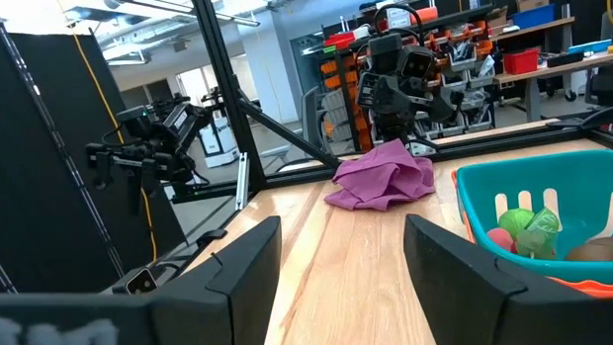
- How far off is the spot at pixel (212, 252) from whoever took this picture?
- 22.5 inches.
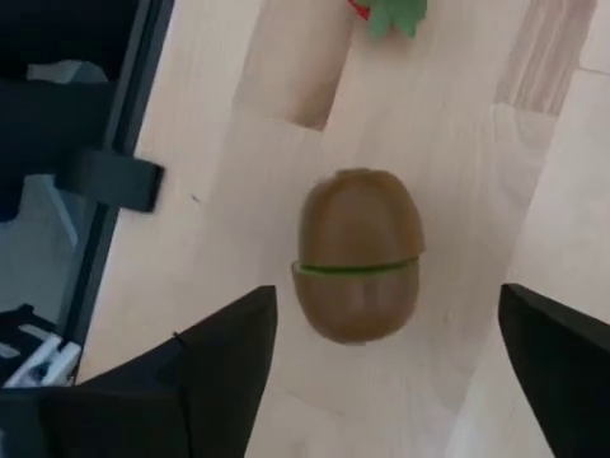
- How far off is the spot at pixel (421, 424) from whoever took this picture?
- 6.9 inches.
